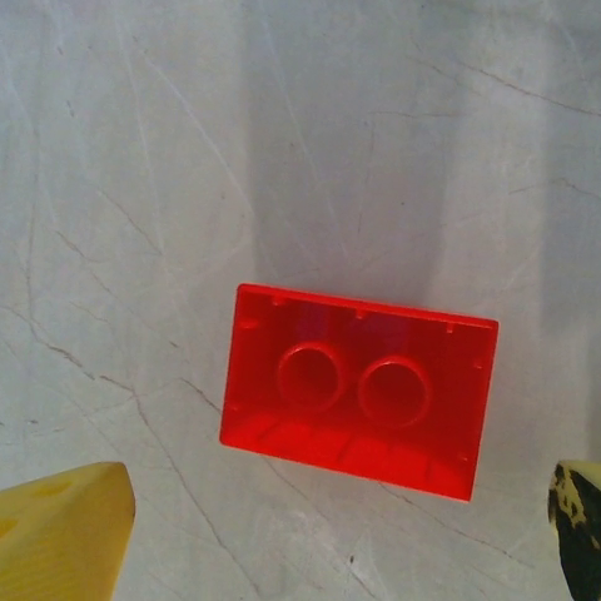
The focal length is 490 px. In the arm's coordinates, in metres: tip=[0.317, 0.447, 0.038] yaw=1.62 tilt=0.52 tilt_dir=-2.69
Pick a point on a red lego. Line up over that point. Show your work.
Red lego: at (359, 388)
Spot straight below the gripper: (340, 487)
Gap right in the picture ≈ 0.005 m
Gap up in the picture ≈ 0.019 m
Picture right, in the arm's axes = (cos(yaw), sin(yaw)) = (cos(1.62), sin(1.62)) = (-0.049, 0.999)
Picture up, in the arm's axes = (-sin(yaw), cos(yaw)) = (-0.999, -0.049)
Move = gap right * picture right + gap up * picture up = 0.005 * (-0.049, 0.999) + 0.019 * (-0.999, -0.049) = (-0.019, 0.004) m
New position = tip + move = (0.317, 0.447) + (-0.019, 0.004) = (0.298, 0.451) m
Length of the move = sqrt((-0.019)^2 + 0.004^2) = 0.019 m
Lined up already (within 0.02 m)? 0.019 < 0.02, so yes
